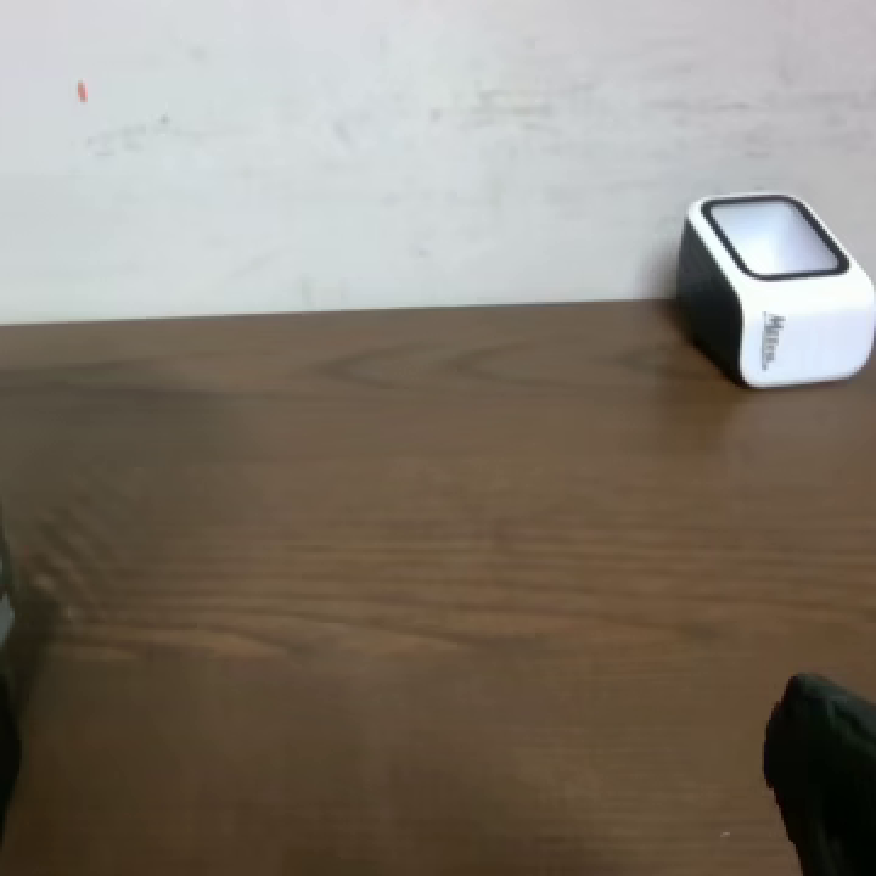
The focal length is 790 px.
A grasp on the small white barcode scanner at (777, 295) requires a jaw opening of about 11.4 cm.
